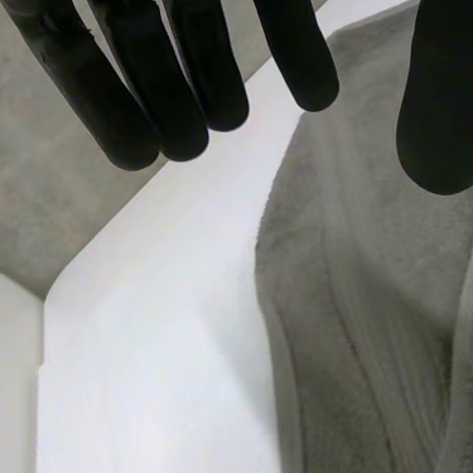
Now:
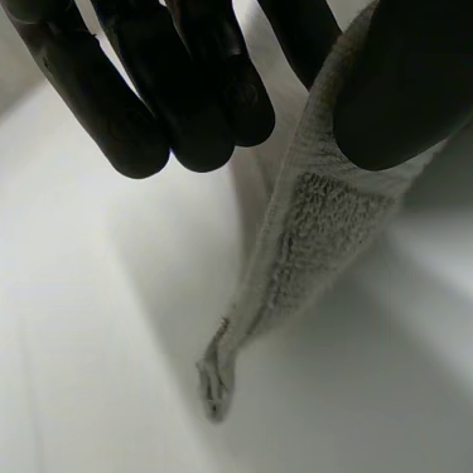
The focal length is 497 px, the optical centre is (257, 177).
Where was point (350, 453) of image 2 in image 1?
out of view
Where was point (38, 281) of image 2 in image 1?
[127, 412]
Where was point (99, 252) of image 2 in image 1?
[171, 390]
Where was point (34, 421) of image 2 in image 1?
out of view
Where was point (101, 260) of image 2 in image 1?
[173, 397]
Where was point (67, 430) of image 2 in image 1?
out of view
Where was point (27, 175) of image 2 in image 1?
[111, 306]
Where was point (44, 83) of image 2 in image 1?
[119, 210]
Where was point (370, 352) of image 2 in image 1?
out of view
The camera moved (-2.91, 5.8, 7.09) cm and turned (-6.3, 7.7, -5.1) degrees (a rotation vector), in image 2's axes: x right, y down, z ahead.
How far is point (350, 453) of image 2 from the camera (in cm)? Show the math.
In image 1: out of view, so can't triangulate
Estimated depth ≈ 12.9 cm
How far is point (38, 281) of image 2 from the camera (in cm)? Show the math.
In image 1: (127, 412)
Lens distortion: small
Corrected for the turn = (127, 412) rotated by (6.3, -7.7, 5.1) degrees = (42, 342)
Disparity in y = 342 - 281 = 61 px
Pixels from centre = 342 - 177 = 165 px
Depth = (focal length * move down - pixels from centre * move ahead) / disparity = (497 * 5.8 - 165 * 7.09) / 61 = (2882.6 - 1169.85) / 61 = 1712.75 / 61 = 28.1 cm
